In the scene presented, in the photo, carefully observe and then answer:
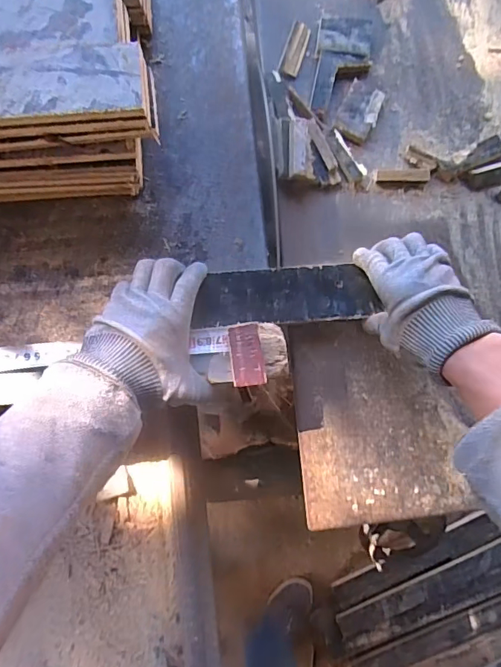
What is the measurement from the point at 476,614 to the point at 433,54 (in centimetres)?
127.9

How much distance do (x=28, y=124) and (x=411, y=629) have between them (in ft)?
4.339

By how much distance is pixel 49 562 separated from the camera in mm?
586

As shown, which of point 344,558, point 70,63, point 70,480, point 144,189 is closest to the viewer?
point 70,480

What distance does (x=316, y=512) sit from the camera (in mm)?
525

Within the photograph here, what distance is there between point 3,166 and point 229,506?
2.894 ft

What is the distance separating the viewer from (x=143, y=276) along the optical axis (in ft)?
1.539

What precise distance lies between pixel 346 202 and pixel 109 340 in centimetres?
30.6

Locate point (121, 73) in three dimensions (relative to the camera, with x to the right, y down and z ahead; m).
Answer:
(-0.111, -0.224, 0.408)

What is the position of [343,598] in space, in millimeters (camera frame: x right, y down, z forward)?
(225, 644, 1153)

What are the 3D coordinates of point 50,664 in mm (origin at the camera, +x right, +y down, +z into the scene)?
(-245, 406, 581)

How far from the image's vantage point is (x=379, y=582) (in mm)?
1149

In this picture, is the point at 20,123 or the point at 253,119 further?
the point at 253,119

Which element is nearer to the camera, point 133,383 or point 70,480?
point 70,480

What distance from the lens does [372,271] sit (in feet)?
1.523

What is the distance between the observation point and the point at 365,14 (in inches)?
22.22

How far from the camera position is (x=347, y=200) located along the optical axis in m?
0.546

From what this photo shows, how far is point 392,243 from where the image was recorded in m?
0.476

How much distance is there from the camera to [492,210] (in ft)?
1.831

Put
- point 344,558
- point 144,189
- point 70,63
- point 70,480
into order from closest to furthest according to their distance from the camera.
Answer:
point 70,480, point 70,63, point 144,189, point 344,558

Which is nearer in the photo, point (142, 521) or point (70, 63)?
point (70, 63)

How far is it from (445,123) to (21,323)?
542 mm

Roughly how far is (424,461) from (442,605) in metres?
0.874
